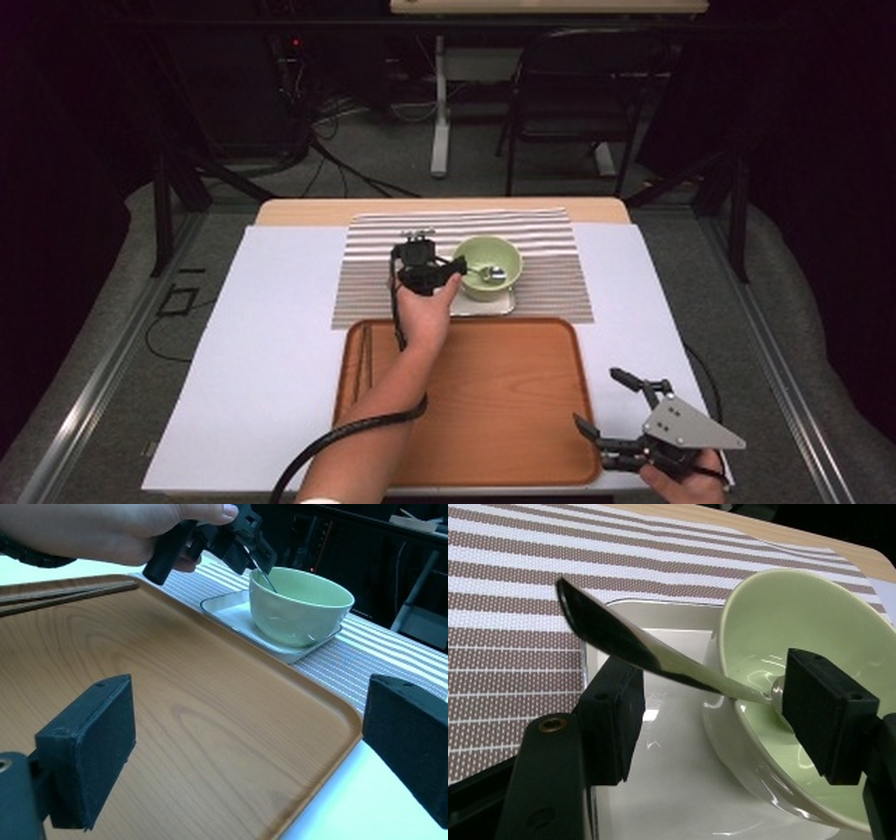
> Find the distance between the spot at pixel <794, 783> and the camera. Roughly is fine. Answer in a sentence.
It's about 0.09 metres away.
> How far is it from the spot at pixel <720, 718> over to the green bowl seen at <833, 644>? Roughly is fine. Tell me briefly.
Approximately 0.10 metres.
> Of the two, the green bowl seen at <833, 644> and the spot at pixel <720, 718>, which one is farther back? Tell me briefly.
The green bowl seen at <833, 644>, I'd say.
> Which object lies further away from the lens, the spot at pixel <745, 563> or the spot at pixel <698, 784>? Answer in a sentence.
The spot at pixel <745, 563> sits farther back.
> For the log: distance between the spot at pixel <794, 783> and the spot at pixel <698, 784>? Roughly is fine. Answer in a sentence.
They're about 0.06 metres apart.
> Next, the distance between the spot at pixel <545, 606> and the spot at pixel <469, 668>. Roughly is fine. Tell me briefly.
Straight line: 0.05 metres.
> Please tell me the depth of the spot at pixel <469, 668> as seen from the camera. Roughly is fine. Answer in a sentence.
Its depth is about 0.15 metres.
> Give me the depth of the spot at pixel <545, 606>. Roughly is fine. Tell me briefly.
About 0.18 metres from the camera.
